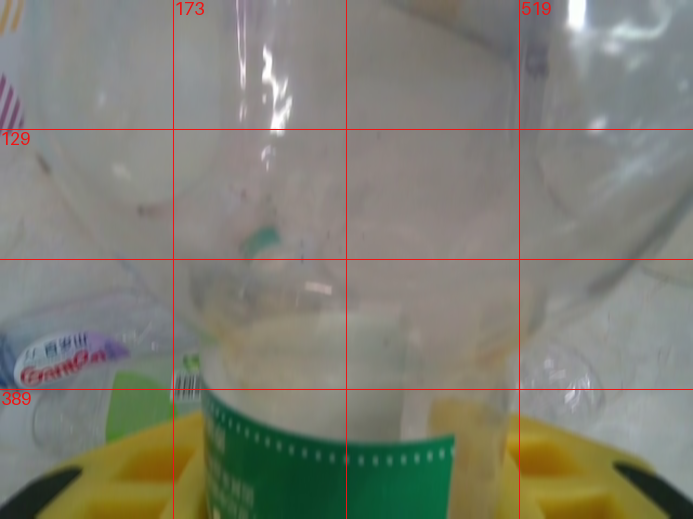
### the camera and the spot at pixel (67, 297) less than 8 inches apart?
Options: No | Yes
No

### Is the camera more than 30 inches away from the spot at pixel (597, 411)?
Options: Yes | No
No

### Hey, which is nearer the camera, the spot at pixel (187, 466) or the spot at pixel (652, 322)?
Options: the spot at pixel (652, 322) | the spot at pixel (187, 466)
the spot at pixel (187, 466)

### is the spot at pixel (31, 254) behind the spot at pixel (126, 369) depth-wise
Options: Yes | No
Yes

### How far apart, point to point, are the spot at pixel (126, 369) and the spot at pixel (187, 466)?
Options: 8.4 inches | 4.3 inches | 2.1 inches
8.4 inches

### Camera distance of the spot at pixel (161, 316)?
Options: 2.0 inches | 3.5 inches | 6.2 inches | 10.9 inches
10.9 inches

